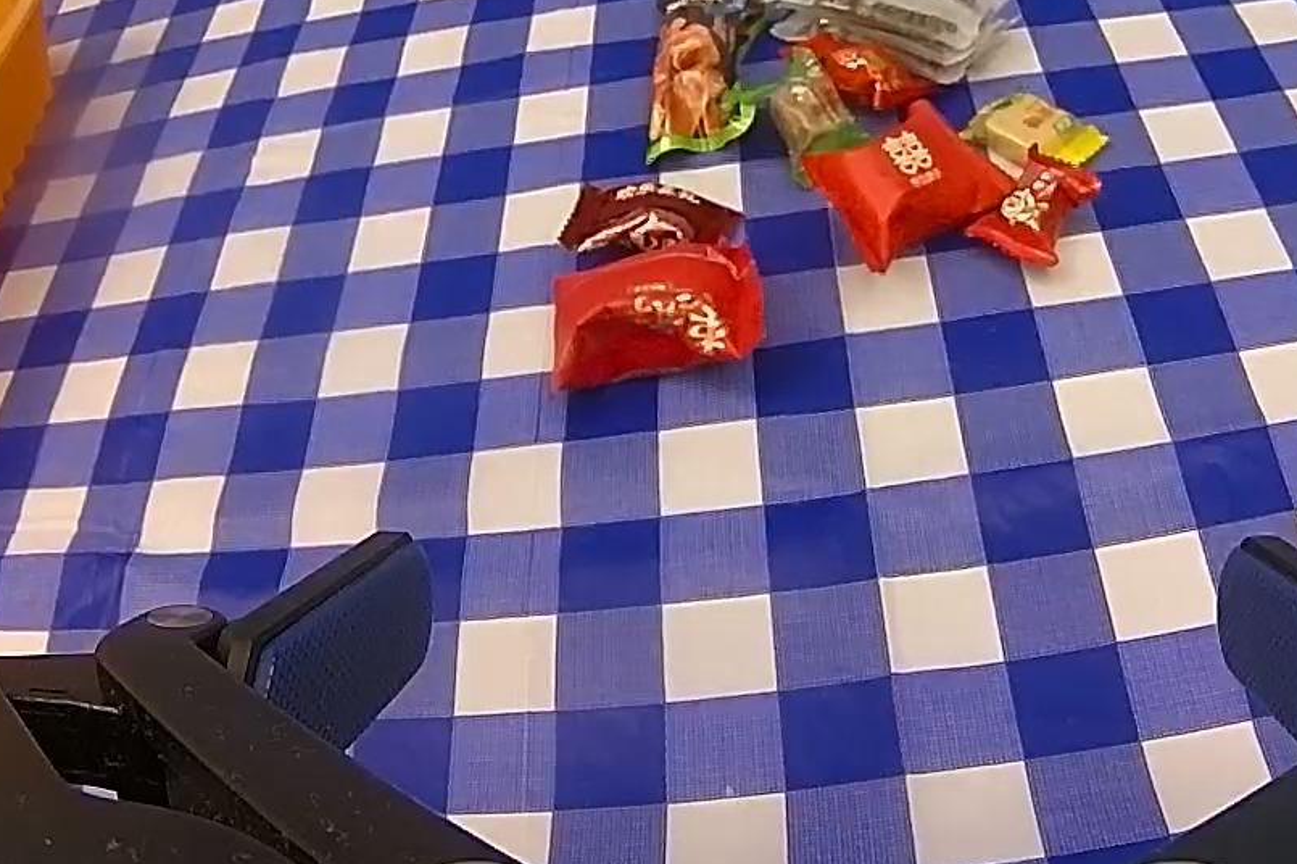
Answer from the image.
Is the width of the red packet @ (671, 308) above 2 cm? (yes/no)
Yes
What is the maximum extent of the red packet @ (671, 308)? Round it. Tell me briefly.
Taking its longest dimension, the red packet @ (671, 308) measures about 6 cm.
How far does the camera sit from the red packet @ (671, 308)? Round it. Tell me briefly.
The red packet @ (671, 308) sits 34 cm from the camera.
